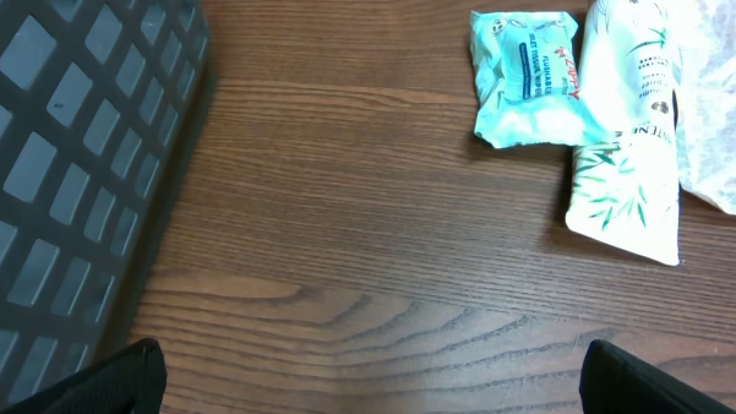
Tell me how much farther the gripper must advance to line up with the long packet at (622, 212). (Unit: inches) 5.3
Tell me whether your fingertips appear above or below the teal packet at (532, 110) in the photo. below
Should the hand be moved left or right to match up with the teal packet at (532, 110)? right
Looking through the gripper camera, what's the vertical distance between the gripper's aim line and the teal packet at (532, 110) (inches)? 1.0 up
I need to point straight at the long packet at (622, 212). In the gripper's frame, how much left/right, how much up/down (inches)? 5.7 to the right and 0.9 down
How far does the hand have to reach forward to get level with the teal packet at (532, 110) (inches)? 7.2
